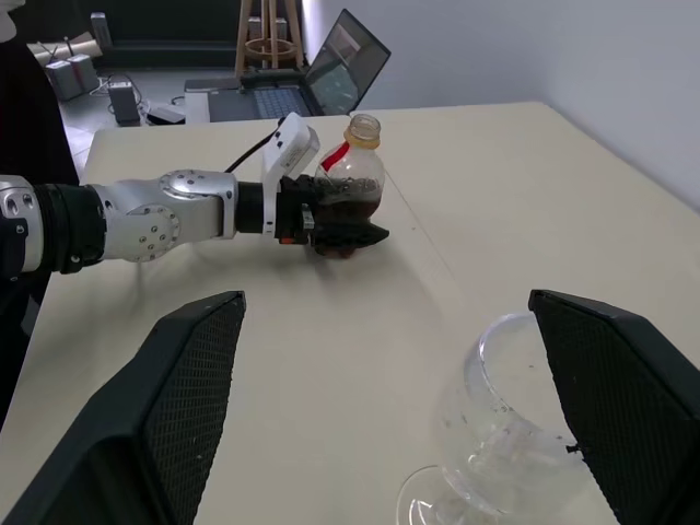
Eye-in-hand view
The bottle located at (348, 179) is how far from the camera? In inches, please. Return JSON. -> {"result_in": 15.8}
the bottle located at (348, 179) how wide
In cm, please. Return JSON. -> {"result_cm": 6.3}
